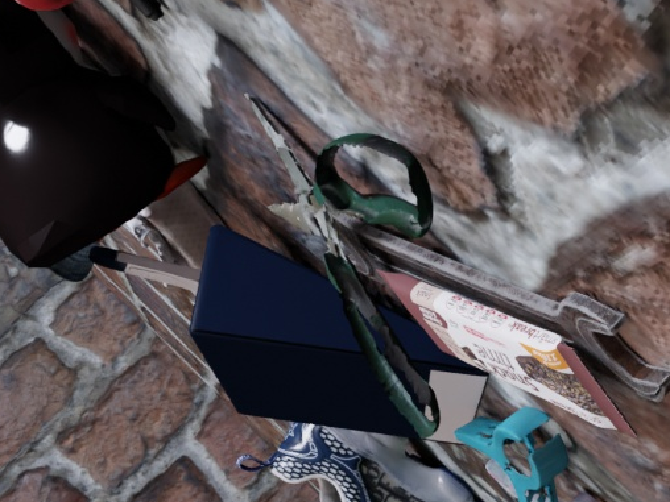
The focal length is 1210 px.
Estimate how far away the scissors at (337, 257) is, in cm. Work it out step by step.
Edge pixels: (246, 96), (438, 403)
Physical size across the line of sight ≈ 17.3 cm
Size in the image = sqrt((438 - 246)^2 + (403 - 96)^2) = 362 px
Depth = focal length * physical size / size in the image = 1210 * 17.3 / 362 = 57.8 cm
